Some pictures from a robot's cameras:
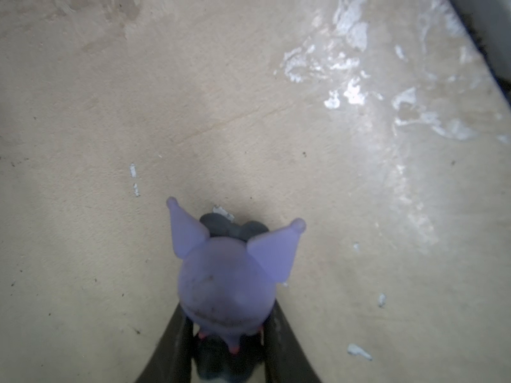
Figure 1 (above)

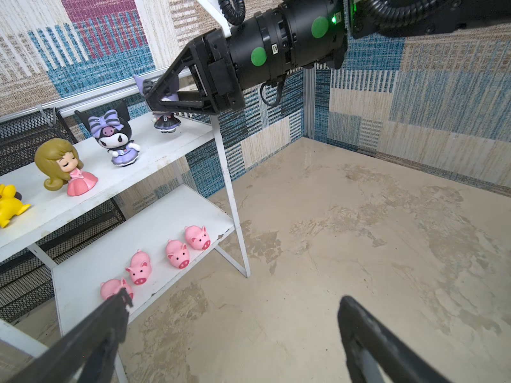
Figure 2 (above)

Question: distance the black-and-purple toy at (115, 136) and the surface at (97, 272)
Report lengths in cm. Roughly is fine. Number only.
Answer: 25

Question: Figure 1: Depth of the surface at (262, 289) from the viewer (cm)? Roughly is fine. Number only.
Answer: 7

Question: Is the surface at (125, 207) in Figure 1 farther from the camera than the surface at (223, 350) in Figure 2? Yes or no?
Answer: No.

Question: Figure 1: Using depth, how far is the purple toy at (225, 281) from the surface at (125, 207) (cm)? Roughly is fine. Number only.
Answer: 7

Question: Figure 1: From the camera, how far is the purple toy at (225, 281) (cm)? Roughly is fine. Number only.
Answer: 7

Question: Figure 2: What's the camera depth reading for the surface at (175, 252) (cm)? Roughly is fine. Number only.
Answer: 32

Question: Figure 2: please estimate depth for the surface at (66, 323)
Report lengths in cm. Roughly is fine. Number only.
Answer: 28

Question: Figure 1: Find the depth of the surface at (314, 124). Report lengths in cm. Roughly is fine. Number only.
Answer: 9

